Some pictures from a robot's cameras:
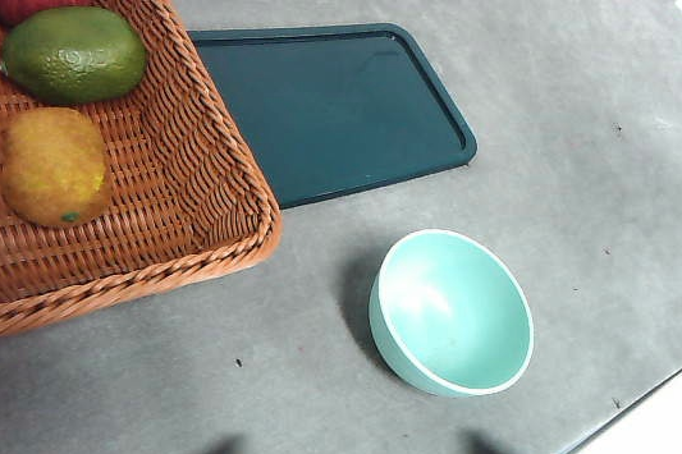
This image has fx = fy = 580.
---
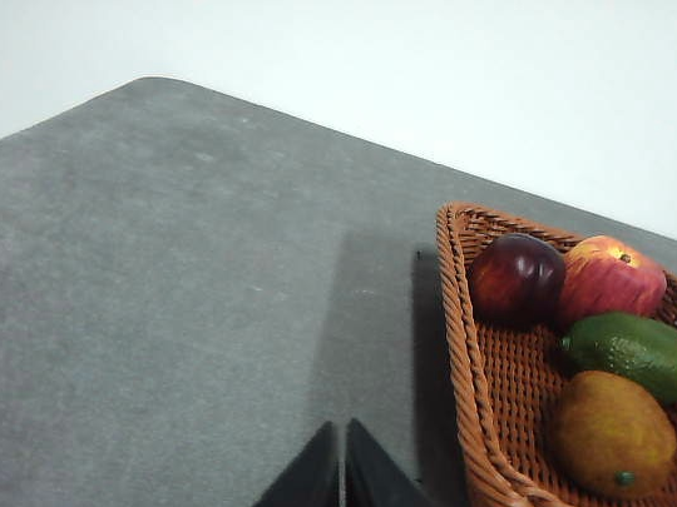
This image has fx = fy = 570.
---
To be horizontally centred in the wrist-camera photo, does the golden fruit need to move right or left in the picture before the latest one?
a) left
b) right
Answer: b) right
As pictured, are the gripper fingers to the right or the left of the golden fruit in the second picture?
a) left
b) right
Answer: a) left
